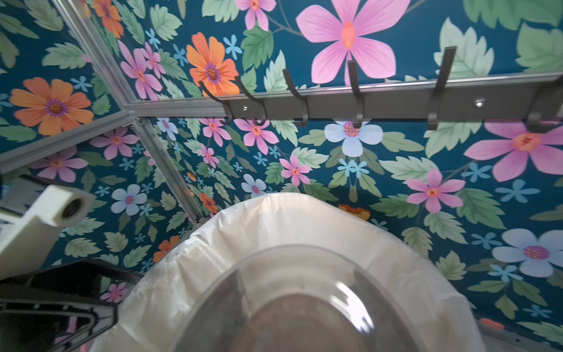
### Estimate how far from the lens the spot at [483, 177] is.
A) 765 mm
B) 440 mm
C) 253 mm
C)

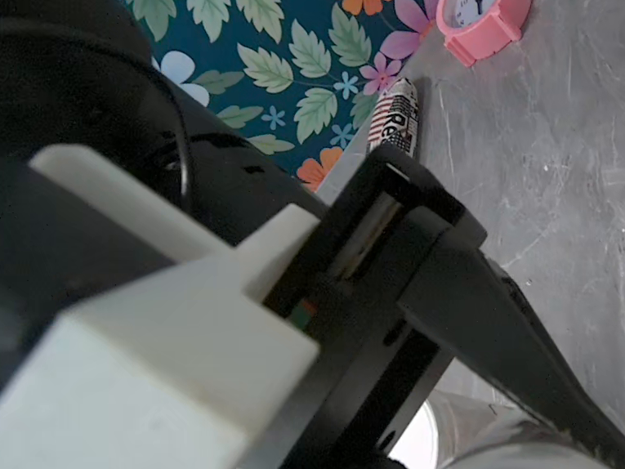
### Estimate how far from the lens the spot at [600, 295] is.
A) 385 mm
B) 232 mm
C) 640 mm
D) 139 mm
A)

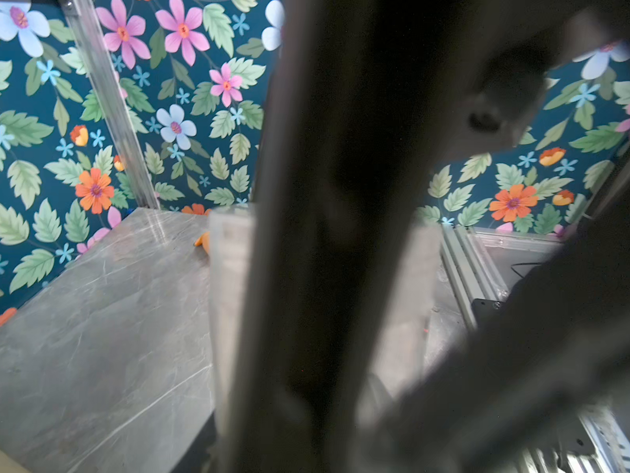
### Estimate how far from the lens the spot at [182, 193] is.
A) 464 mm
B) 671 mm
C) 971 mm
B)

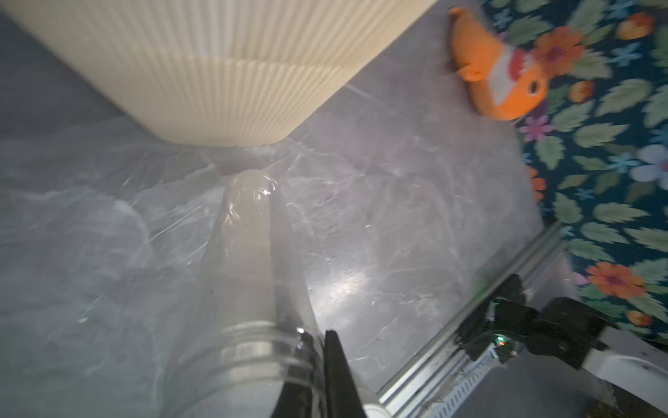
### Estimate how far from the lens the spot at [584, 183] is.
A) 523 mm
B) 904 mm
A)

